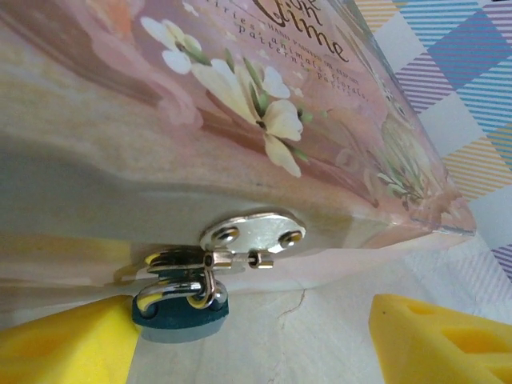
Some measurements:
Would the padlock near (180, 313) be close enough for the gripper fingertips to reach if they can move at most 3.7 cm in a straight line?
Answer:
yes
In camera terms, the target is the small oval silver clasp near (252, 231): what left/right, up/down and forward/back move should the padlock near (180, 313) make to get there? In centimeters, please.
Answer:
right 1.8, up 2.3 and back 2.1
